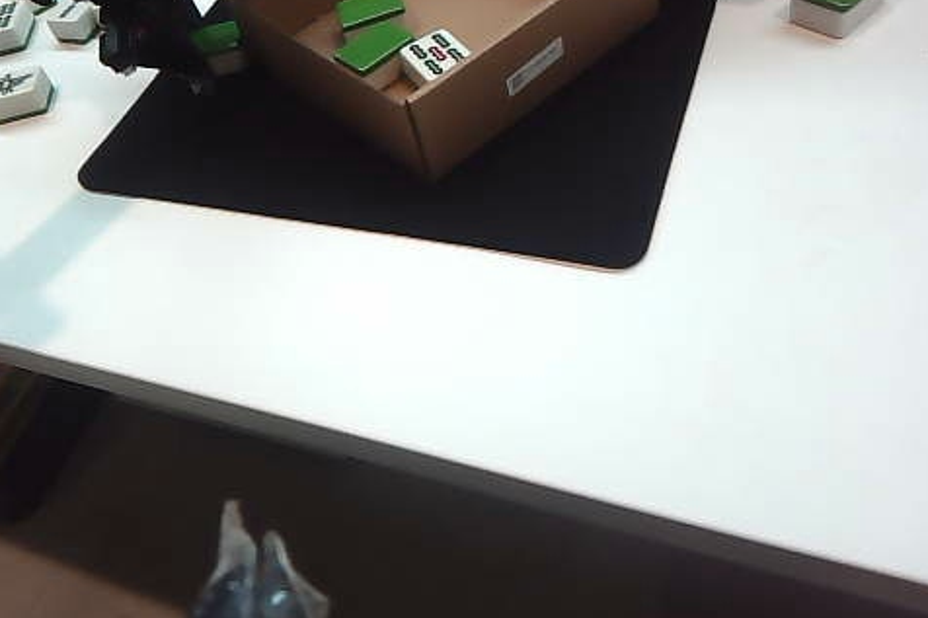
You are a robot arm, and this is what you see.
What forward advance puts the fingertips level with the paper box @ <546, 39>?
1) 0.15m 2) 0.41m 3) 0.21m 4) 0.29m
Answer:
2)
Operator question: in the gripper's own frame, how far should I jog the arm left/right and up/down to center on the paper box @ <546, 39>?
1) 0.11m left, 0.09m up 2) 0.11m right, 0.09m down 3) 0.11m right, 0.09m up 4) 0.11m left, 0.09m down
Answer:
2)
